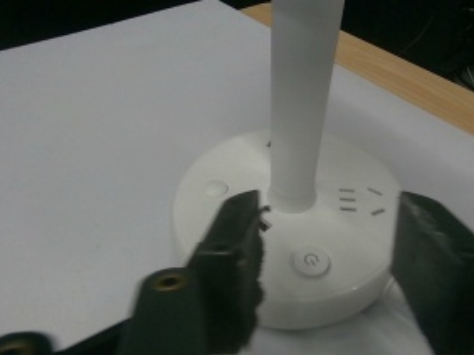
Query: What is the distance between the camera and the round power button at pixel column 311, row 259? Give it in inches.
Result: 6.1
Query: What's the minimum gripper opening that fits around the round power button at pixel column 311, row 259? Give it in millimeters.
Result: 16
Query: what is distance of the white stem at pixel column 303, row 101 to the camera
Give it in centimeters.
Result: 13.2
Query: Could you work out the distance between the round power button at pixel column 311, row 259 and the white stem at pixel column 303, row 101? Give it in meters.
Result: 0.065
